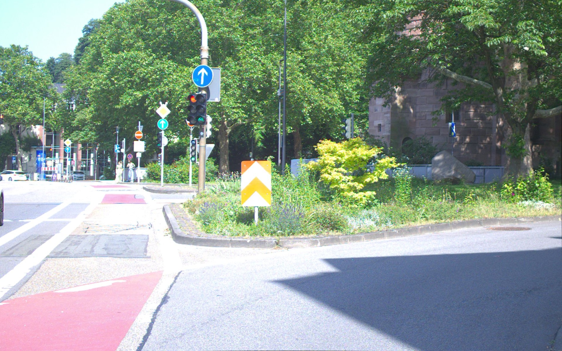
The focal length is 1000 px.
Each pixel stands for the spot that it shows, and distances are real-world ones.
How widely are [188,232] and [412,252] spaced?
4.19 meters

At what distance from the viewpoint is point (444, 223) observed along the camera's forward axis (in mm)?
18896

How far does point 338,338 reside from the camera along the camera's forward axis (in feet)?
27.6

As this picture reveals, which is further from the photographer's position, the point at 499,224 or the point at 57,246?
the point at 499,224

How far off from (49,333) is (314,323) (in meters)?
2.35

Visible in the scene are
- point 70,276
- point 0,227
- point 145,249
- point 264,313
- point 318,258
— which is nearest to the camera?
point 264,313

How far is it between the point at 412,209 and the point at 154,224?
239 inches

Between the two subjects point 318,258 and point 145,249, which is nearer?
point 318,258

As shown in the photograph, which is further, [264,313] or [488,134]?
[488,134]

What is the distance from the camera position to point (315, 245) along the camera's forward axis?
1601cm

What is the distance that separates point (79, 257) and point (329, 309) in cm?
579

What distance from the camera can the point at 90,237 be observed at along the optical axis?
18.4 meters

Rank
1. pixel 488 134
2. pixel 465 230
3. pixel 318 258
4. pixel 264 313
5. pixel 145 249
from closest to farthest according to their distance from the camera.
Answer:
1. pixel 264 313
2. pixel 318 258
3. pixel 145 249
4. pixel 465 230
5. pixel 488 134

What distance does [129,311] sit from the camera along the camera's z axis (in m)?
9.80

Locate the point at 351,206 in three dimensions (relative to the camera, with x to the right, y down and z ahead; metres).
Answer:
(1.42, 0.66, 19.58)

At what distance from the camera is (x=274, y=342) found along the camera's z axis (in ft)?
26.9

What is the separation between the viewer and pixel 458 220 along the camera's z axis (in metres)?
19.4

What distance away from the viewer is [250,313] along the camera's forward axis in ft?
31.9

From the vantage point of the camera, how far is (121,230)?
19.9 metres

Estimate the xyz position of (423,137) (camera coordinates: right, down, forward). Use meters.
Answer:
(8.88, -2.11, 61.51)

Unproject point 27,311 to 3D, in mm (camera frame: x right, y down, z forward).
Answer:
(-2445, 1349, 9758)

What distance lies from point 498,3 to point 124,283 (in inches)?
444

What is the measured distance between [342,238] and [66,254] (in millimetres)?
4459
